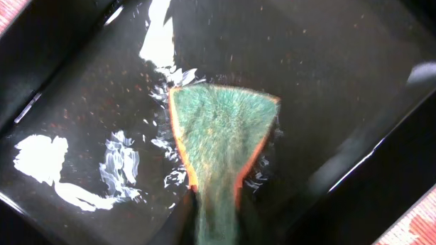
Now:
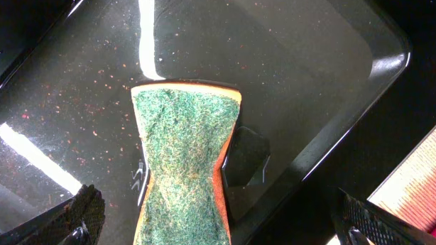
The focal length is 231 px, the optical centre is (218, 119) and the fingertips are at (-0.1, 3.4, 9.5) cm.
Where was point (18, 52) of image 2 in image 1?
[56, 64]
